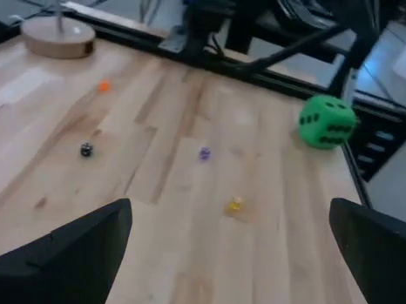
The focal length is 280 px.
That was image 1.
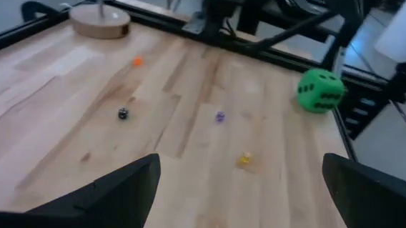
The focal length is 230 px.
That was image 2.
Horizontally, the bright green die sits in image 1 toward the right.
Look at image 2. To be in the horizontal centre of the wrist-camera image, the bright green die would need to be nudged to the left.
